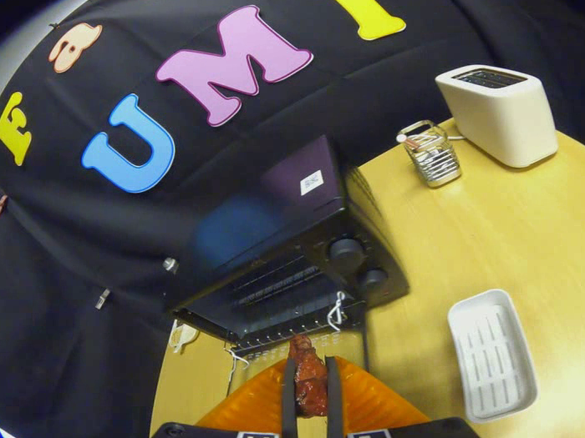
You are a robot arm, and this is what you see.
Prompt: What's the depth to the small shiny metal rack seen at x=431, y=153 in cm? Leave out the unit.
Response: 42.2

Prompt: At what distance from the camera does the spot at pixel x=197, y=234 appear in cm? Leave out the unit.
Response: 49.0

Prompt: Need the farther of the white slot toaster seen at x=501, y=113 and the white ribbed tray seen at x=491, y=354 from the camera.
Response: white slot toaster

